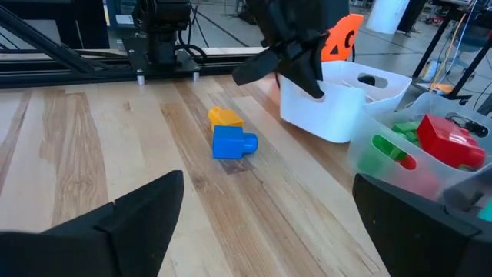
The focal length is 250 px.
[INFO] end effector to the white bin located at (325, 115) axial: 10.2 in
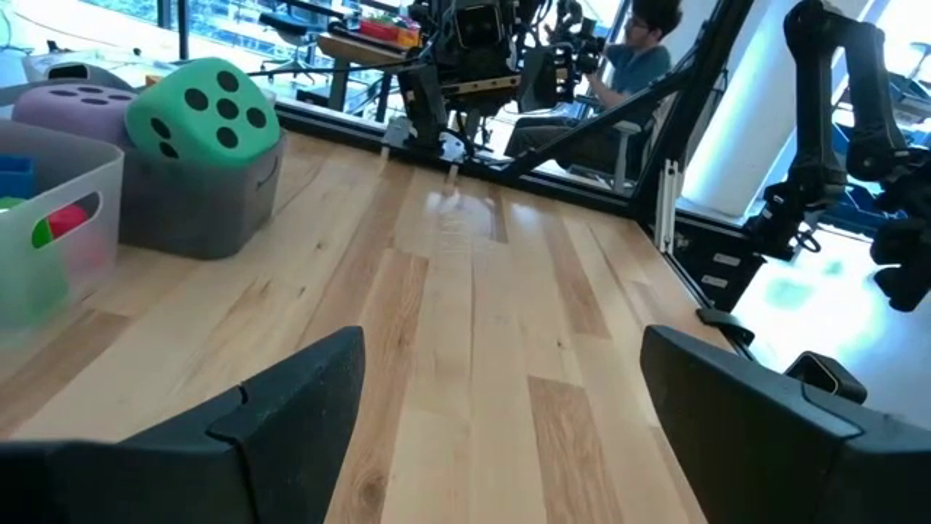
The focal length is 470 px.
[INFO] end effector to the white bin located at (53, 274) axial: 6.2 in
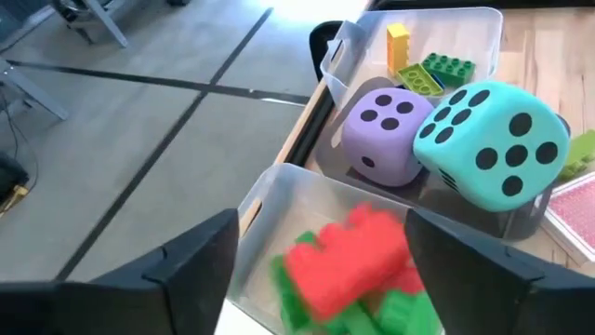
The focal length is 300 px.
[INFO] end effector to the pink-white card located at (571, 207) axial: 5.8 in
